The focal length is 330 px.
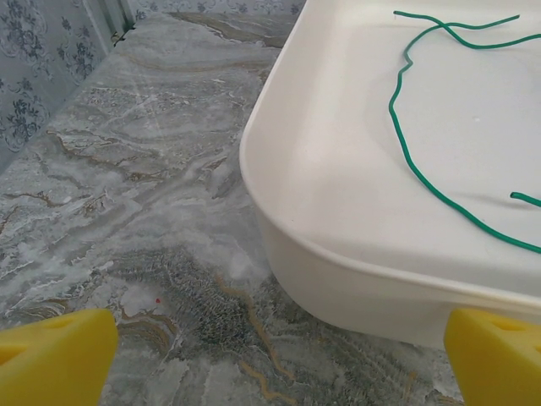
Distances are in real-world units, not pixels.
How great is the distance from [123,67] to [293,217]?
24.5cm

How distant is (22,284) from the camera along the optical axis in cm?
17.4

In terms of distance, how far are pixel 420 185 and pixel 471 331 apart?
0.130 meters

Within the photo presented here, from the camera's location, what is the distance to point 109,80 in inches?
11.79

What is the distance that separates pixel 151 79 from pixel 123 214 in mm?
156

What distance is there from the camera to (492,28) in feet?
1.021

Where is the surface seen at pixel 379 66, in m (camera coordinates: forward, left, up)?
(0.284, -0.090, 0.118)

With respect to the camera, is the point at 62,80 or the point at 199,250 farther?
the point at 62,80

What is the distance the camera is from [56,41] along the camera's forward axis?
349mm

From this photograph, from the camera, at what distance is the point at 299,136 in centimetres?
21.0

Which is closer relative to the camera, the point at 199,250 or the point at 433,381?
the point at 433,381

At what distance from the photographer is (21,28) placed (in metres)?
0.309

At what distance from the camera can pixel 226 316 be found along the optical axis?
0.158 m

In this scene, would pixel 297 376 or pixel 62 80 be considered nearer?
pixel 297 376

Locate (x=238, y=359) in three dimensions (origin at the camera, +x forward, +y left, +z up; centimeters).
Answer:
(14.6, 1.6, -6.9)

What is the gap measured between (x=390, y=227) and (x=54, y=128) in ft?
0.848

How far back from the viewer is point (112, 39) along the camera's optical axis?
16.30 inches
